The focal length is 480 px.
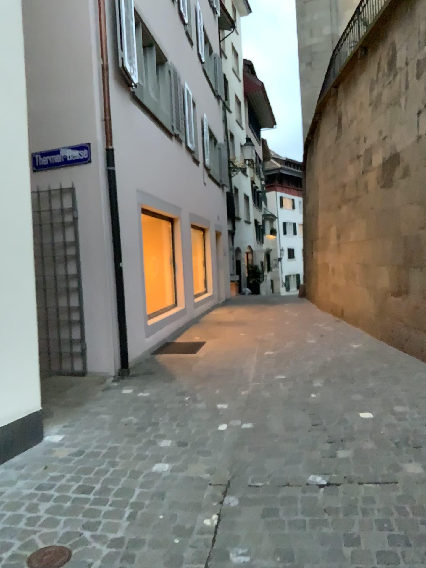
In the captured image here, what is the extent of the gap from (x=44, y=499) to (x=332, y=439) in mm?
1836

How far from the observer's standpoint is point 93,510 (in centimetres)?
246

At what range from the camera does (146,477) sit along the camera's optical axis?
2816 mm

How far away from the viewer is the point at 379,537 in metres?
2.14

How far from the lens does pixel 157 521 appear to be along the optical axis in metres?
2.37

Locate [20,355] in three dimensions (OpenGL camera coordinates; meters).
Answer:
(-1.29, -0.52, -3.19)

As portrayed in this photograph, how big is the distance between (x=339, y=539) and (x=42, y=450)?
1.98 m

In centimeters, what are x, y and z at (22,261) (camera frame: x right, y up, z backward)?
(-128, 11, -320)

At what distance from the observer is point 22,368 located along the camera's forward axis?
3203mm

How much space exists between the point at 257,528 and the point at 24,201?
2.45 meters

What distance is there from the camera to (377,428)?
3.32 metres

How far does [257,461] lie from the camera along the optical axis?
2.97 meters

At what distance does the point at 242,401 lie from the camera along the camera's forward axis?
164 inches

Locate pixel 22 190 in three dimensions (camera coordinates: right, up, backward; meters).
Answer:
(-1.28, 0.58, -3.20)

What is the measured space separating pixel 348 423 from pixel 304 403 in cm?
56

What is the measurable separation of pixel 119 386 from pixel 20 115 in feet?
8.87

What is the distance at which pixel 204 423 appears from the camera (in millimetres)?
3662
